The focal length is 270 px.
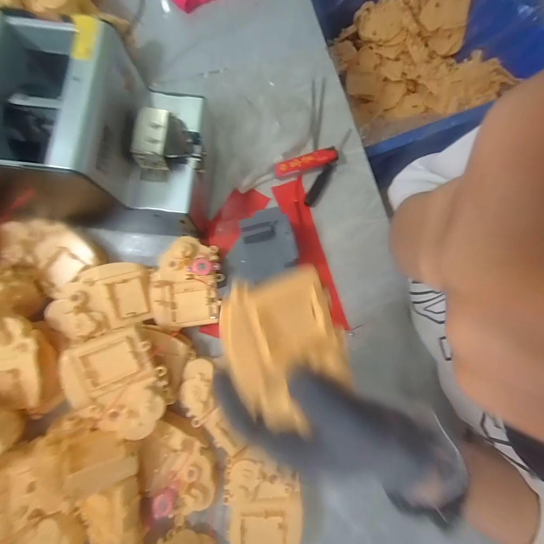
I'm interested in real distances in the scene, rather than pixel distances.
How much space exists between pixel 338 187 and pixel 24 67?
1.066 ft

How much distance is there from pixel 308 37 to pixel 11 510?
25.02 inches

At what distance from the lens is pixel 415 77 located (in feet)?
1.932

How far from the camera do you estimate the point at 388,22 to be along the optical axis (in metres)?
0.603

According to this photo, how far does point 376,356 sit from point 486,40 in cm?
71.1

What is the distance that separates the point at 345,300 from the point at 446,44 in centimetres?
69.2

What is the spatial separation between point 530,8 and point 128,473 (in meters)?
0.909

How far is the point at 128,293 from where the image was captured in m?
0.292

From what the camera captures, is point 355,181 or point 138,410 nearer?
point 138,410

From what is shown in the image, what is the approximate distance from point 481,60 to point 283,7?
44.5cm

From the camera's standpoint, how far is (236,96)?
0.366 metres

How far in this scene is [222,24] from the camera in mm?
386

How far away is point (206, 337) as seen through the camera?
0.317 meters

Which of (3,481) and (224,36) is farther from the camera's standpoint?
(224,36)

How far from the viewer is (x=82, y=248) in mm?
315

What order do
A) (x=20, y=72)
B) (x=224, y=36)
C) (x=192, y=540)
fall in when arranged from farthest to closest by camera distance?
(x=224, y=36) → (x=192, y=540) → (x=20, y=72)

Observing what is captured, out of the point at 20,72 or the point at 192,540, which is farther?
the point at 192,540

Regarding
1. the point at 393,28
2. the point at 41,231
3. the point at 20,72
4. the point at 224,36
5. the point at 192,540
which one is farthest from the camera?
the point at 393,28

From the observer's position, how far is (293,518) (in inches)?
10.26

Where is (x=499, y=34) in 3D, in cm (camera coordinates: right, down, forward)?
(45.5, -47.3, 54.7)

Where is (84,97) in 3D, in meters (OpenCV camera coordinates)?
(-0.138, -0.129, 0.202)

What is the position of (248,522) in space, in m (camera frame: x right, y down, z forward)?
(-0.022, 0.232, 0.254)

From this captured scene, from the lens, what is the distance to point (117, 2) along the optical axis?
1.249 feet
